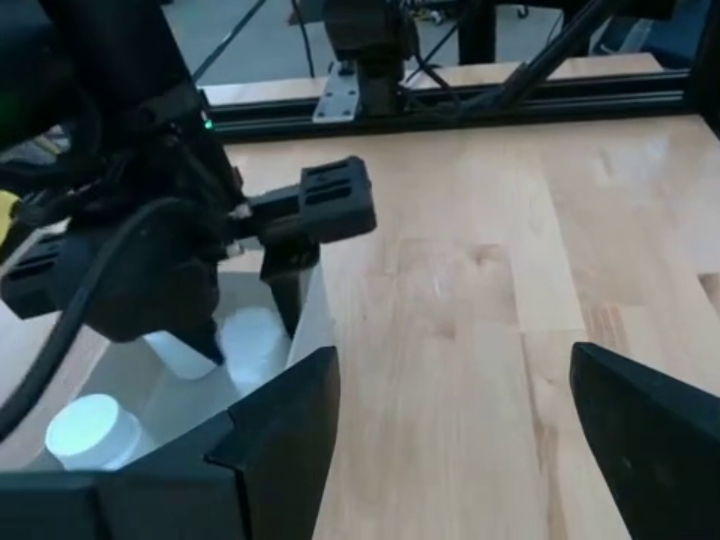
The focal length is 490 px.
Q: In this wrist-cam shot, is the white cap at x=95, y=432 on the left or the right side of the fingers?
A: left
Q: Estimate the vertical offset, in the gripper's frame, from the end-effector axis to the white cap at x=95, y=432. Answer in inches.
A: down 2.7 inches
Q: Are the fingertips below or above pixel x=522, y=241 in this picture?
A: below
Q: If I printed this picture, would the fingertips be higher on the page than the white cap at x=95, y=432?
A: yes
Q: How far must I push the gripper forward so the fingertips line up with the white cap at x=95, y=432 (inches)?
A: 2.4 inches
